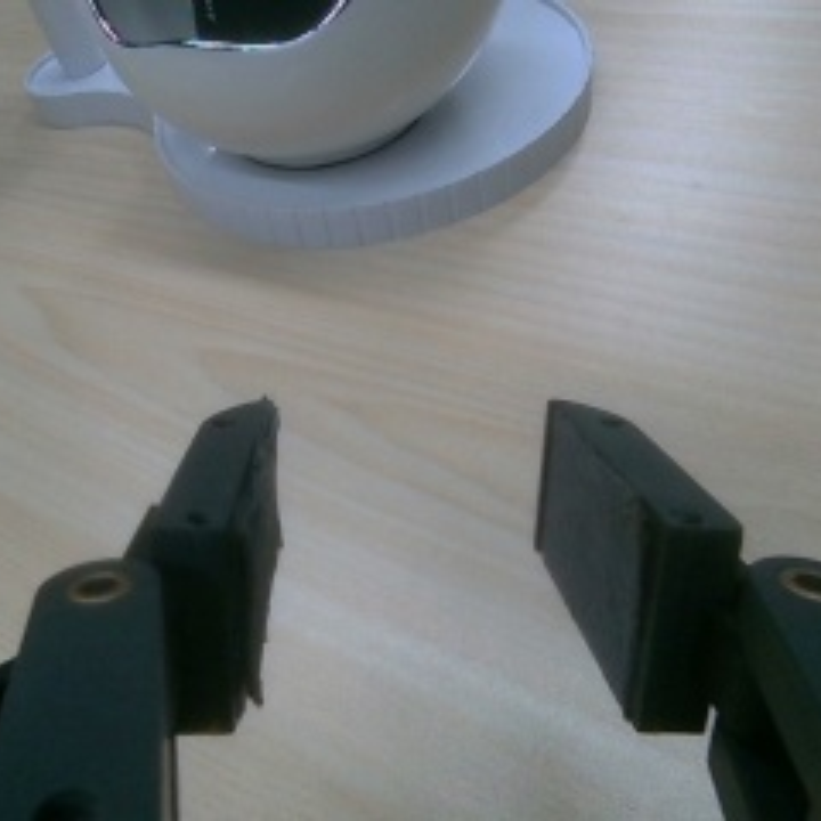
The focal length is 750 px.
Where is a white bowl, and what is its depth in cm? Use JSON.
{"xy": [302, 97], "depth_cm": 20.5}
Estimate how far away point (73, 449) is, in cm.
22.0
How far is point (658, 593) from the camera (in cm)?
7.3
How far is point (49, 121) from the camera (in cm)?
34.1
